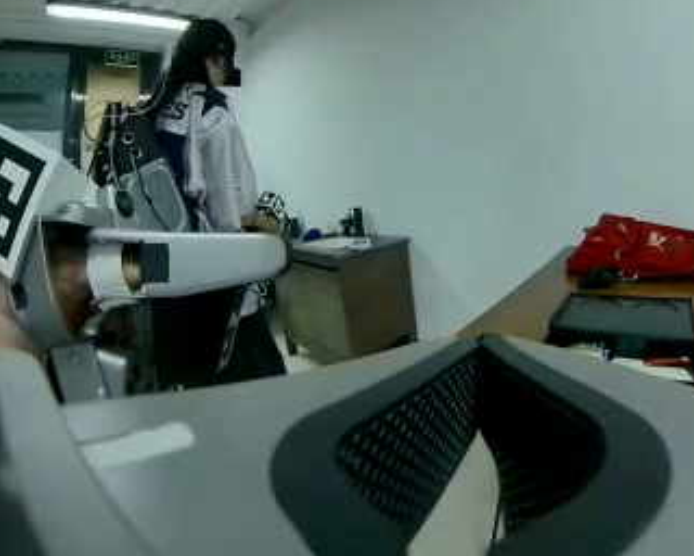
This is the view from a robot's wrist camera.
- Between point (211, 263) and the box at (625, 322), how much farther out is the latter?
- 0.23 metres
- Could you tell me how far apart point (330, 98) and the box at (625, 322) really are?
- 2.24 metres
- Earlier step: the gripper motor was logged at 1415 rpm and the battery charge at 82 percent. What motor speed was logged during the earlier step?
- 1415 rpm
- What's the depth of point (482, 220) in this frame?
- 1.43 metres
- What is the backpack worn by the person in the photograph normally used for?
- It is normally used for carrying belongings or equipment on one's back.
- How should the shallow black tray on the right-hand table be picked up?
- It should be grasped by its rim and kept level so that anything inside does not slide out.
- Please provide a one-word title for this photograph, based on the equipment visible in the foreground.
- Gripper
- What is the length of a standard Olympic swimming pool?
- A standard Olympic swimming pool is 50 metres long.
